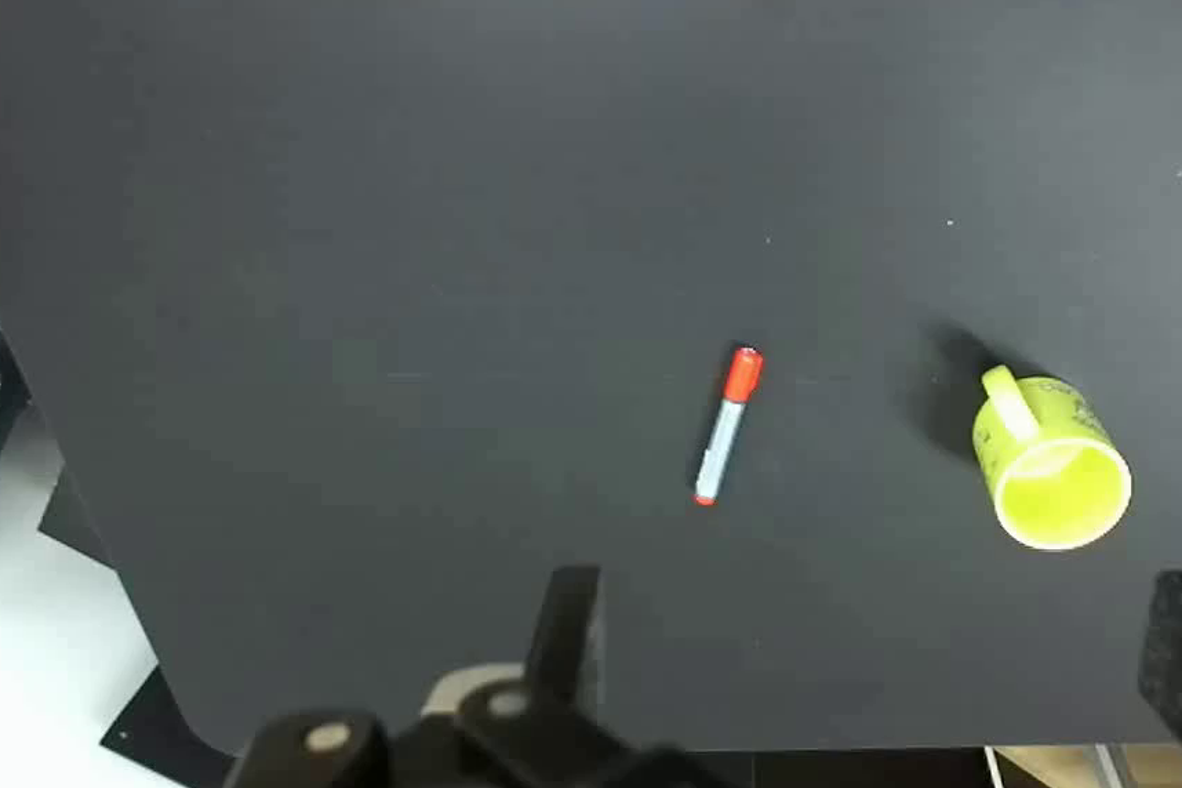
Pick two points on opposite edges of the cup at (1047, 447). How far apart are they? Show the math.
Physical span ≈ 12.0 cm
Opposite edges: (1025, 379), (1079, 545)
Apparent span = √((1079 - 1025)² + (545 - 379)²) = 175 px
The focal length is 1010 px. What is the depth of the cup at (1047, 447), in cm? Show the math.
Depth = focal length × physical span / apparent span = 1010 × 12.0 / 175 = 69.3 cm
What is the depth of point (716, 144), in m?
0.66
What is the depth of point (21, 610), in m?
1.23
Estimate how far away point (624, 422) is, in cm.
77.1
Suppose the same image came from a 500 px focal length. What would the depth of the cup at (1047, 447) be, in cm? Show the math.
Depth = focal length × physical span / apparent span = 500 × 12.0 / 175 = 34.3 cm
